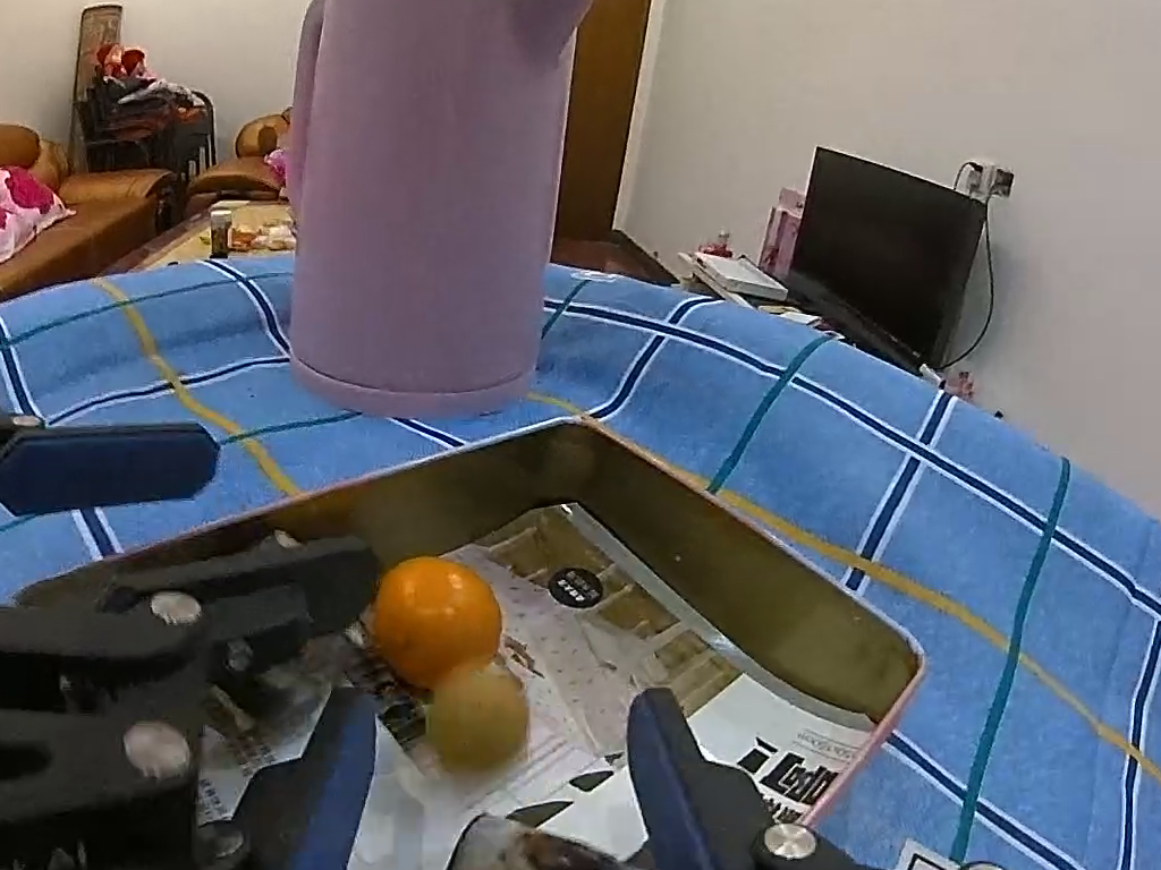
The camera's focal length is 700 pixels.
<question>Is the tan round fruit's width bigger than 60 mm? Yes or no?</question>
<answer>no</answer>
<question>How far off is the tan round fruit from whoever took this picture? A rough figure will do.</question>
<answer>around 166 mm</answer>
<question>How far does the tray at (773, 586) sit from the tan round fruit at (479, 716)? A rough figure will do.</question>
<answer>around 100 mm</answer>
